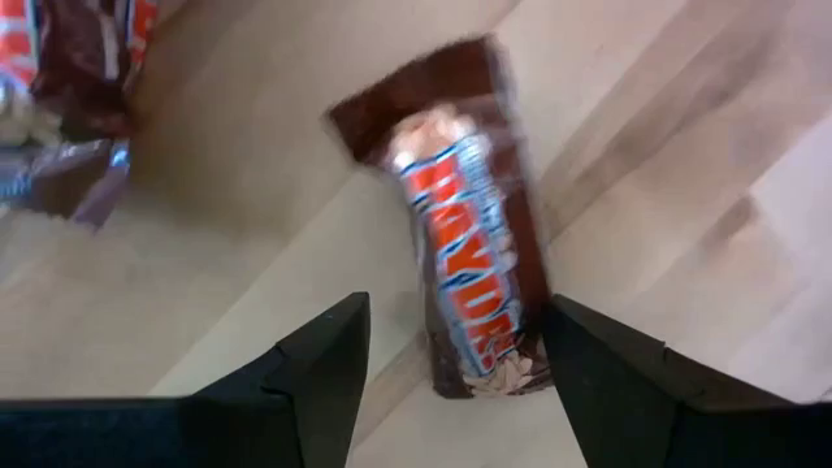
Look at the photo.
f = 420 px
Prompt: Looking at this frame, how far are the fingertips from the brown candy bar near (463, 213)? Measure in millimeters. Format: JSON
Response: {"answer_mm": 33}

